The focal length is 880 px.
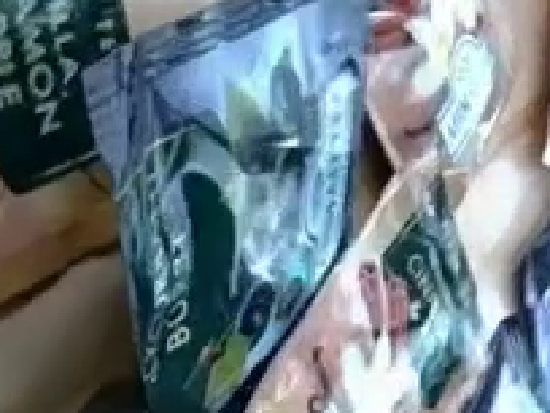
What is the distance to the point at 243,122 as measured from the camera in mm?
126

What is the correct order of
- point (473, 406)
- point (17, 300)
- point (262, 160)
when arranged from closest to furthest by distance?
point (17, 300) < point (262, 160) < point (473, 406)

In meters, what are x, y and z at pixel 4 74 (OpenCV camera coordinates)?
(-0.031, -0.015, 0.098)

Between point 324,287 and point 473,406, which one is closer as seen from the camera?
point 324,287

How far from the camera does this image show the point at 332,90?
148 millimetres

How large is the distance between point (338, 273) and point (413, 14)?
0.177 feet

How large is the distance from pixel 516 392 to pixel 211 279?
0.13 metres

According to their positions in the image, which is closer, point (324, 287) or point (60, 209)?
point (60, 209)

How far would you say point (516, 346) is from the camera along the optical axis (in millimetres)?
227

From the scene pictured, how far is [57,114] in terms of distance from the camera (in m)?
0.10

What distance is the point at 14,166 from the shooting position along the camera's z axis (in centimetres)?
10.0

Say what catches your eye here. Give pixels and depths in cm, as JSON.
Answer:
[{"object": "dark green label", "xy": [9, 22], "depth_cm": 9.9}, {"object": "dark sachet", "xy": [243, 190], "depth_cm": 12.6}]

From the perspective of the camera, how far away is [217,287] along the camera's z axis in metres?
0.12

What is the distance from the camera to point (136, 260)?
104mm

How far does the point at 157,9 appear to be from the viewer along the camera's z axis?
0.402ft

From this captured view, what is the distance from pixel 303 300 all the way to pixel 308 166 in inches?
0.83

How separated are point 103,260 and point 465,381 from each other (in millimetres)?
112

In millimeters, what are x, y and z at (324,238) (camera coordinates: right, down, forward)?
(7, 5, 147)
